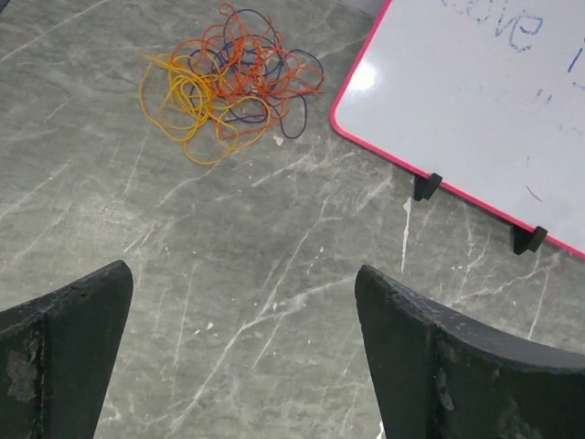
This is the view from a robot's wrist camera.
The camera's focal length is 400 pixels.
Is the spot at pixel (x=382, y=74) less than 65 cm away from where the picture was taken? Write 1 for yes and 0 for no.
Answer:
1
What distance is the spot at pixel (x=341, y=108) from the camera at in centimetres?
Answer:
46.9 cm.
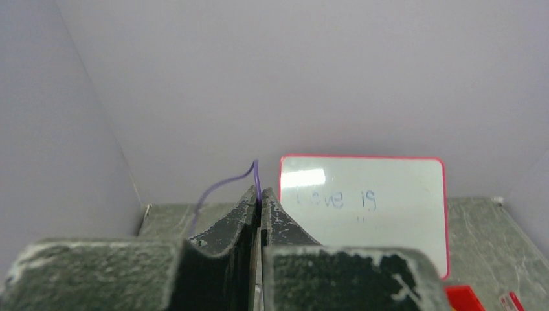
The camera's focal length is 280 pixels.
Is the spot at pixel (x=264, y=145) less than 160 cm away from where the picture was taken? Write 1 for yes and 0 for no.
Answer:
1
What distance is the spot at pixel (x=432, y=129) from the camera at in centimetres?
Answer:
73.1 cm.
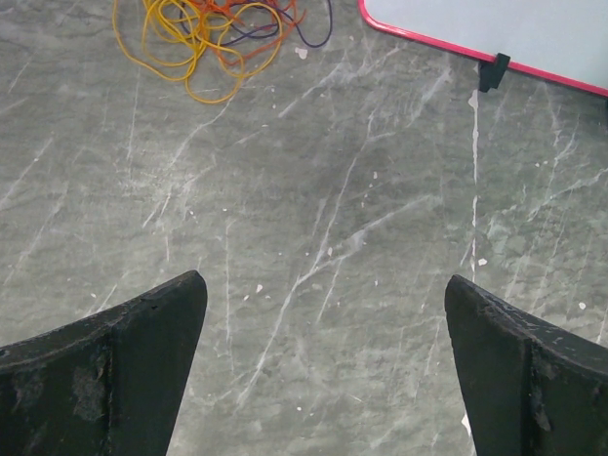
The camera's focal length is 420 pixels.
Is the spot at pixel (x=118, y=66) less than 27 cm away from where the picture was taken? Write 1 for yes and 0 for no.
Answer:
0
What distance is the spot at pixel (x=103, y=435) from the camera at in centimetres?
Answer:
8.9 cm.
